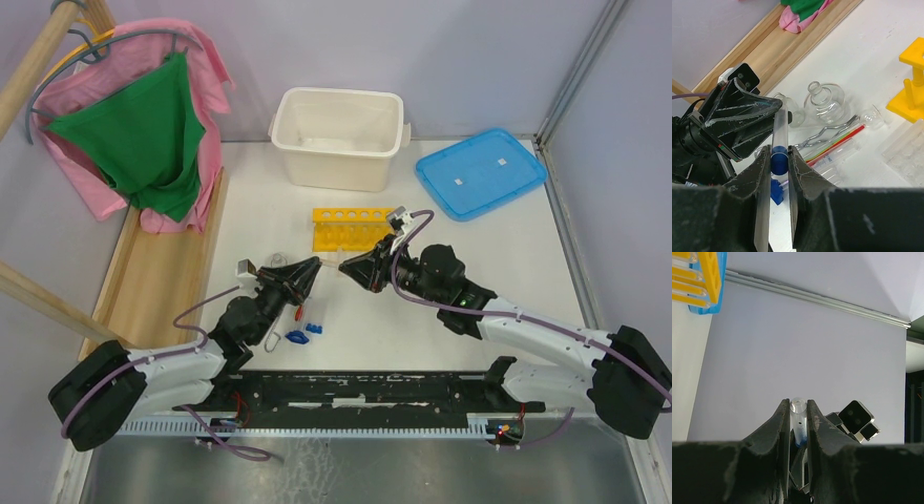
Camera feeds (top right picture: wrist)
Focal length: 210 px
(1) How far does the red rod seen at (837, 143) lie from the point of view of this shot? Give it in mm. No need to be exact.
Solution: approximately 373 millimetres
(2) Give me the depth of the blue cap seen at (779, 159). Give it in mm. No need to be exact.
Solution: approximately 127 millimetres
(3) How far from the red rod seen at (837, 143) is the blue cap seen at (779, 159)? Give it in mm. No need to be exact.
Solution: approximately 259 millimetres
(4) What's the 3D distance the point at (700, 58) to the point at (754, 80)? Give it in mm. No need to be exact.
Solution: approximately 418 millimetres
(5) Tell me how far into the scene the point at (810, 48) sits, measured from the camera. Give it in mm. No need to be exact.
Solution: approximately 536 millimetres
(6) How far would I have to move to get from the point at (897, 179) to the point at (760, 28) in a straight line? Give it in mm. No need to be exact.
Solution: approximately 595 millimetres
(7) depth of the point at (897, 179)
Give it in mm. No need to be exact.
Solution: approximately 304 millimetres
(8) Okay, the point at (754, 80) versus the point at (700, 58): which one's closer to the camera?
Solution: the point at (754, 80)
